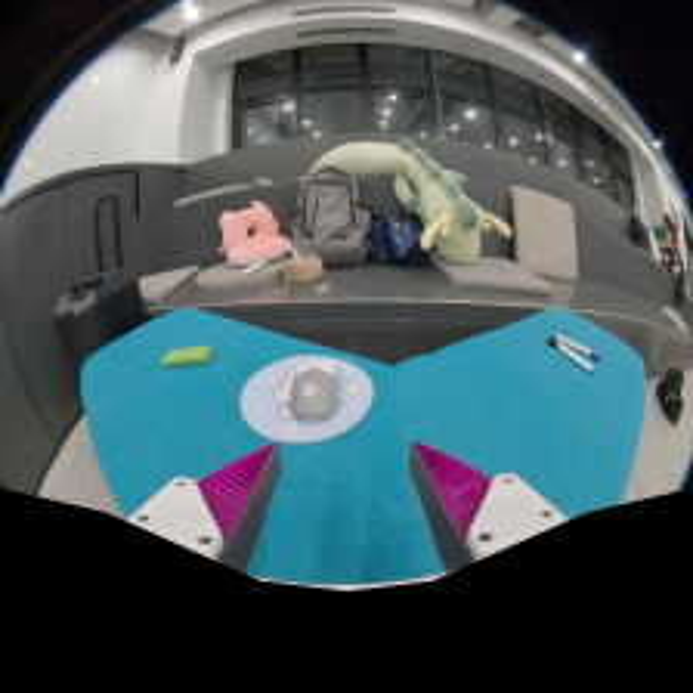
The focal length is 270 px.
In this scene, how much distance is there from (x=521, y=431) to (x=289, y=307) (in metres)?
0.657

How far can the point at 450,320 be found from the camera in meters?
0.759

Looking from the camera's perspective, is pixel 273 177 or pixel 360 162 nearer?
pixel 360 162

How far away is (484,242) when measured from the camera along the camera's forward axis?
3.831 ft

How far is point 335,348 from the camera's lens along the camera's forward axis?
82.4cm

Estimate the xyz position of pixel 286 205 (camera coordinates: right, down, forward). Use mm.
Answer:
(-285, -657, 1132)

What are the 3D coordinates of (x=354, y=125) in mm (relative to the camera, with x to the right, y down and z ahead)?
(73, -2170, 1998)

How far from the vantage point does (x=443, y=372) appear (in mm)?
434

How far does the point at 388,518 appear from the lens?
0.729 ft

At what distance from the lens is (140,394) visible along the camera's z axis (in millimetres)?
381

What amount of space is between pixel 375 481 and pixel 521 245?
4.341 ft

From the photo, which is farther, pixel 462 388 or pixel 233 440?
pixel 462 388

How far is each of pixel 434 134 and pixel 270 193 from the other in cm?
208.7

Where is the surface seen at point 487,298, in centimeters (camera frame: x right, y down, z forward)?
(44.0, -14.7, 76.1)

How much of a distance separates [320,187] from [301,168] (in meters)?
0.723

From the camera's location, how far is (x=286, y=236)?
1.201 meters

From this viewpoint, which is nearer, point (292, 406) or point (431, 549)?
point (431, 549)

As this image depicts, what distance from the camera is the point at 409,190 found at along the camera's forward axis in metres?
1.030

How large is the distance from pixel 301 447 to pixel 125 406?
13.52 inches

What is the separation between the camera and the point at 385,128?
6.579ft

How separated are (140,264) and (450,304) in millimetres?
1667

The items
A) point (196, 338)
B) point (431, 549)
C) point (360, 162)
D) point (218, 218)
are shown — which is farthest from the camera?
point (218, 218)

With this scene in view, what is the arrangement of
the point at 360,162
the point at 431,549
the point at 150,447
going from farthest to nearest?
the point at 360,162, the point at 150,447, the point at 431,549
